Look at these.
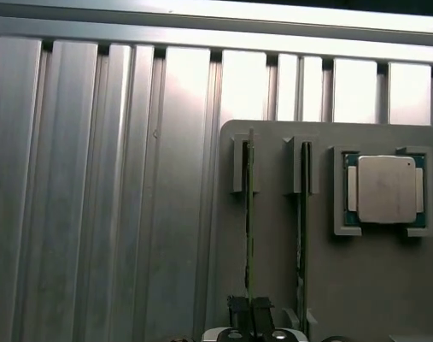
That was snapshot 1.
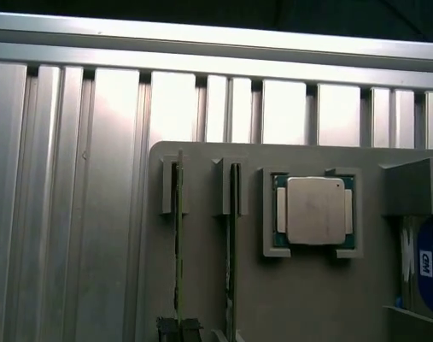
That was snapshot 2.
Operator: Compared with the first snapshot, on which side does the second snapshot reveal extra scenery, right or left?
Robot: right
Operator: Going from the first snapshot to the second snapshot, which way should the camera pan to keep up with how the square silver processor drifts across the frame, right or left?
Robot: left
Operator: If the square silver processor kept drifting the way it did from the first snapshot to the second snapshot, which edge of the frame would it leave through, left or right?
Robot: left
